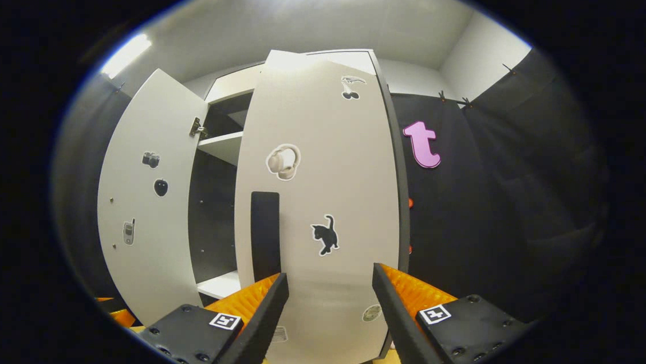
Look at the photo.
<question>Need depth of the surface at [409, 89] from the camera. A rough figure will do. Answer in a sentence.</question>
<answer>Relative to the camera, the surface at [409, 89] sits at a depth of 1354 mm.</answer>
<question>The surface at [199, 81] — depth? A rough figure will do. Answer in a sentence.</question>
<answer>The picture puts the surface at [199, 81] at a depth of 1410 mm.</answer>
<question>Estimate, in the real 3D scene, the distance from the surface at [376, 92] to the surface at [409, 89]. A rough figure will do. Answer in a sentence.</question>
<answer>The estimated distance from the surface at [409, 89] to the surface at [376, 92] is 1498 mm.</answer>
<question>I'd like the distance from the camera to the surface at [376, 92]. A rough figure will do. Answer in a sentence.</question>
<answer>The camera depth at the surface at [376, 92] is 288 mm.</answer>
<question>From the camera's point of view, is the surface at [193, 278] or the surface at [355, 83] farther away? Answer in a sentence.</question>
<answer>Between the surface at [355, 83] and the surface at [193, 278], the more distant from the lens is the surface at [193, 278].</answer>
